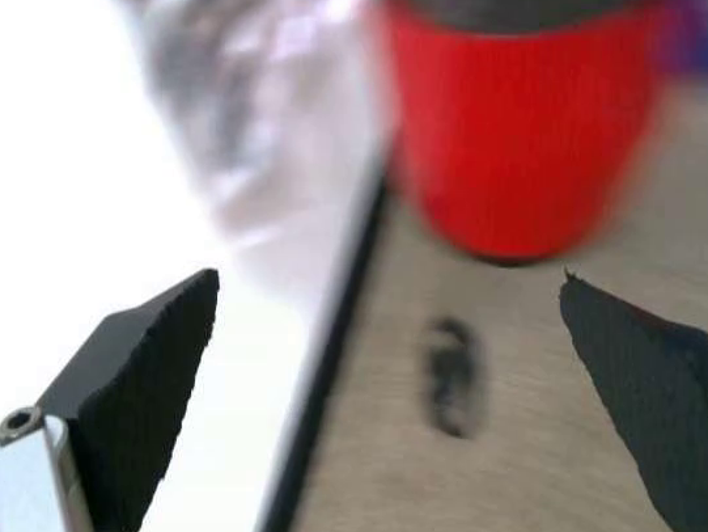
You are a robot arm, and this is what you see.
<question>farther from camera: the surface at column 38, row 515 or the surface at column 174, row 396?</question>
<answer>The surface at column 174, row 396.</answer>
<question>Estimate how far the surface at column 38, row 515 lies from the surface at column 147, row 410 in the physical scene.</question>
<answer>3 cm.</answer>
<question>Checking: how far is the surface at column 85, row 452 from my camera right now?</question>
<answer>7 cm.</answer>
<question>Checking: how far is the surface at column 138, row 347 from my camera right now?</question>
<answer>8 cm.</answer>
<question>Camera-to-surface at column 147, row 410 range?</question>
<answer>9 cm.</answer>
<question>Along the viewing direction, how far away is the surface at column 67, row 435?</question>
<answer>7 cm.</answer>
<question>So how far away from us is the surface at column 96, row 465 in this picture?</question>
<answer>7 cm.</answer>
